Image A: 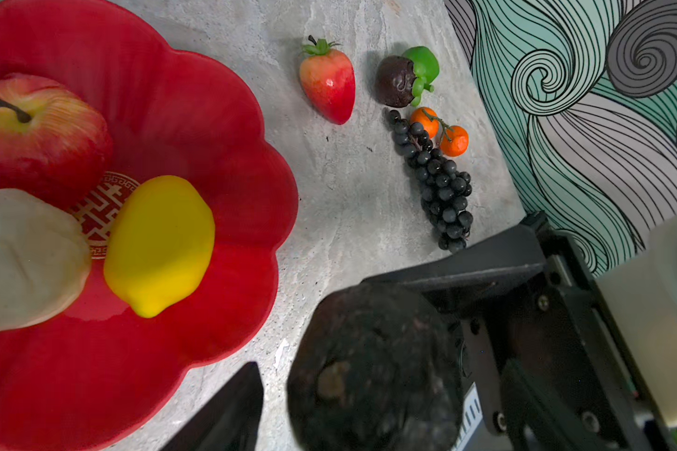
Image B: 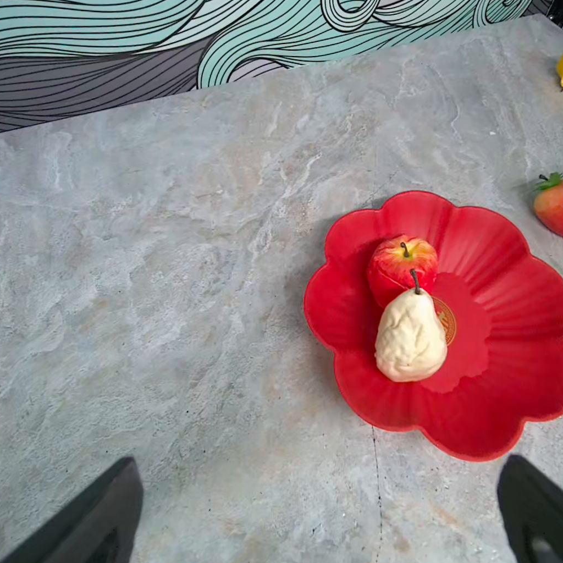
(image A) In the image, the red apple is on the left.
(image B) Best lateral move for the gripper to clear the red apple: left.
